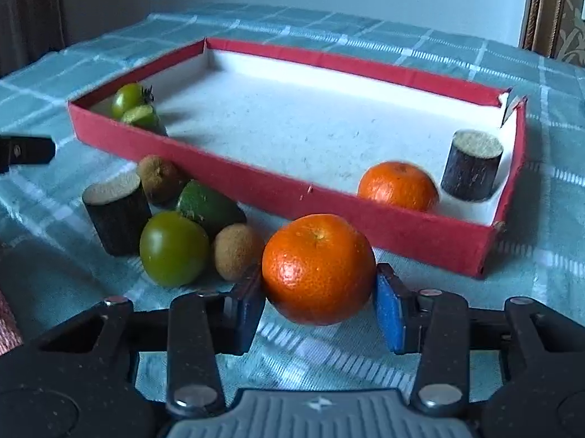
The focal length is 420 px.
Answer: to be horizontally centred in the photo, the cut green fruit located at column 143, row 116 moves right.
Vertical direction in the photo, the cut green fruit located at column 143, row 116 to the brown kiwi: down.
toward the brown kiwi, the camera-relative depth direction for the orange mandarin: farther
